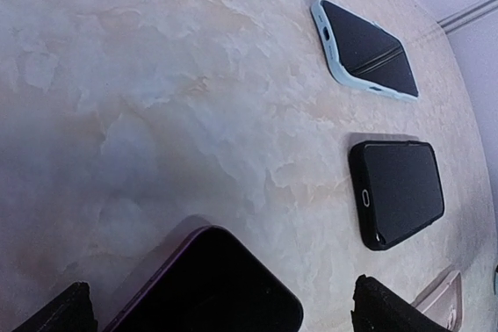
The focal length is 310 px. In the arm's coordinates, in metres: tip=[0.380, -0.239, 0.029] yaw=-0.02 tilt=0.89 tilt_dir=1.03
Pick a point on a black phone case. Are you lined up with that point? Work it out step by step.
Black phone case: at (372, 239)
Going straight down, the gripper lands at: (191, 291)
Gap right in the picture ≈ 0.127 m
Gap up in the picture ≈ 0.015 m
Picture right, in the arm's axes = (cos(yaw), sin(yaw)) = (cos(-0.02), sin(-0.02)) = (1.000, -0.020)
Picture up, in the arm's axes = (-sin(yaw), cos(yaw)) = (0.020, 1.000)
Move = gap right × picture right + gap up × picture up = 0.127 × (1.000, -0.020) + 0.015 × (0.020, 1.000) = (0.127, 0.012) m
Goal = tip + move = (0.380, -0.239) + (0.127, 0.012) = (0.507, -0.227) m
Length of the move = √(0.127² + 0.012²) = 0.128 m
Lined up (within 0.02 m)? 0.128 ≥ 0.02, so no
